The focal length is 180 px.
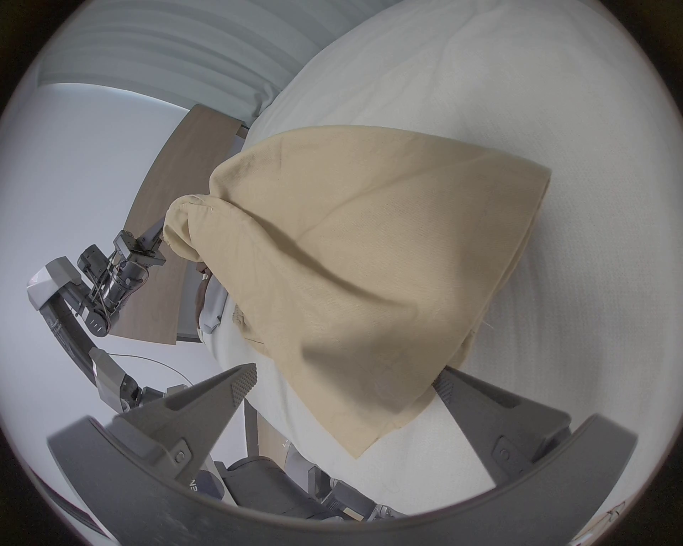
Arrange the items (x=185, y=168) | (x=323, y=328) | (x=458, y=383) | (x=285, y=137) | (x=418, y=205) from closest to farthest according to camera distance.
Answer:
1. (x=458, y=383)
2. (x=418, y=205)
3. (x=323, y=328)
4. (x=285, y=137)
5. (x=185, y=168)

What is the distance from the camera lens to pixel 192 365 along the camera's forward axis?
2.499 feet

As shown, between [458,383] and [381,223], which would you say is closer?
[458,383]

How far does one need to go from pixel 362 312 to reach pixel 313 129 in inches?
5.94

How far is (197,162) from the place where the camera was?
82.7 cm

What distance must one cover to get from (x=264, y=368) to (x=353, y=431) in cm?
19.0

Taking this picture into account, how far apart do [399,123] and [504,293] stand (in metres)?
0.178

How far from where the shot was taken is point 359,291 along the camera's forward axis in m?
0.107

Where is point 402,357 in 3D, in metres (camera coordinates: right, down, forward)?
(0.031, 0.042, 0.085)

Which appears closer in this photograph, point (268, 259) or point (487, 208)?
point (487, 208)

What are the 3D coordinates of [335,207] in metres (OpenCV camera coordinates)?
(-0.004, -0.048, 0.129)

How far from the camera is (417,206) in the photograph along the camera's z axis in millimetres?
88

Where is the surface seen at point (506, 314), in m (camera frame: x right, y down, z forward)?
(0.089, 0.022, 0.077)

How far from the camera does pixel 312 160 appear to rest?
13.8 cm

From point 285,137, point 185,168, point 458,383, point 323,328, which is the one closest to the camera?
point 458,383

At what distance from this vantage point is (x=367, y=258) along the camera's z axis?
4.13 inches

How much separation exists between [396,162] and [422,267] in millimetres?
70

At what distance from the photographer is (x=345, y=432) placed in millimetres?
98

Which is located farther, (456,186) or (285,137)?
(285,137)

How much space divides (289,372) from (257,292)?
7.7 centimetres

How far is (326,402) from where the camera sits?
10.7cm

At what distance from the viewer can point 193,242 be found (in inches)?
8.39

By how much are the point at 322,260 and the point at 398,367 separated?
82 mm
